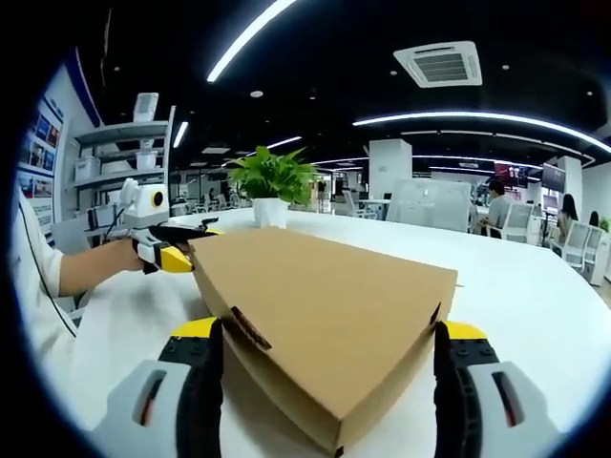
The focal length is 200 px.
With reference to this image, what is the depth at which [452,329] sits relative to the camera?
0.083 meters

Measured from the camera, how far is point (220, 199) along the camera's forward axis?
492.6 cm

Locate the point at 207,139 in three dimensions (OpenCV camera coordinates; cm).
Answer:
(-306.3, -248.4, 436.4)

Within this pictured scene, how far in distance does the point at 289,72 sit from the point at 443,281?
314.5 cm

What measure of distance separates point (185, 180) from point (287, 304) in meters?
6.364

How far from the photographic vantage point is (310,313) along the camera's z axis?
0.101m

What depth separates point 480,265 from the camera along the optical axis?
14.84 inches

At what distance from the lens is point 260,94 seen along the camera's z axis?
2.761m

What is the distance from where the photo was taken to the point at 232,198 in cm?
495.9

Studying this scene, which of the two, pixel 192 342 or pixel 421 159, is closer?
pixel 192 342

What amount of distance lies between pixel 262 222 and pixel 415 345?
0.779m

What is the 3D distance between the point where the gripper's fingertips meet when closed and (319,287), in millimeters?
22

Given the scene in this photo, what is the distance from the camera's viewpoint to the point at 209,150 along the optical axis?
4718mm

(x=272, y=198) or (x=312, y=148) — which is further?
(x=312, y=148)

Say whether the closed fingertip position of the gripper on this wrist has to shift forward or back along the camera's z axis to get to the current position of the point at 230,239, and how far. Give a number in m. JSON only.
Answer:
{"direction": "forward", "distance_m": 0.124}

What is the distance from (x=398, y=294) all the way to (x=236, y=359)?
16.7cm

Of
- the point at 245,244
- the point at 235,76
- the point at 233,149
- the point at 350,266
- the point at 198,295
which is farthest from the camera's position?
the point at 233,149

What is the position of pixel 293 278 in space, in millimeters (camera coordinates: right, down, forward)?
(-20, 34, 144)

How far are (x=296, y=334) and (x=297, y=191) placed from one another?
0.719 meters

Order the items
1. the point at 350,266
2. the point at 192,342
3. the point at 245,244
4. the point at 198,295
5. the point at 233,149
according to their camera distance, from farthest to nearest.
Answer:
the point at 233,149, the point at 198,295, the point at 245,244, the point at 350,266, the point at 192,342

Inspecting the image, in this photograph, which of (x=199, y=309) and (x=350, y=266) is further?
(x=199, y=309)

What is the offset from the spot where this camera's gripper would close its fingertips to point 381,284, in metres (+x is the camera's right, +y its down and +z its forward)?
(0.030, -0.019, 0.004)

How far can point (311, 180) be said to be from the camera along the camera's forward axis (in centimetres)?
78.7

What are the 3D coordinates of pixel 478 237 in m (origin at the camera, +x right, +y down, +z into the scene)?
(0.682, 0.023, 0.675)

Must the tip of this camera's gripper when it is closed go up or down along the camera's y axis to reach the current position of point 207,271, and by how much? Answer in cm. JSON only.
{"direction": "up", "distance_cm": 2.2}

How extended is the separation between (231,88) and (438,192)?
3.331 meters

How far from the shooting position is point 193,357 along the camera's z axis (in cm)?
5.9
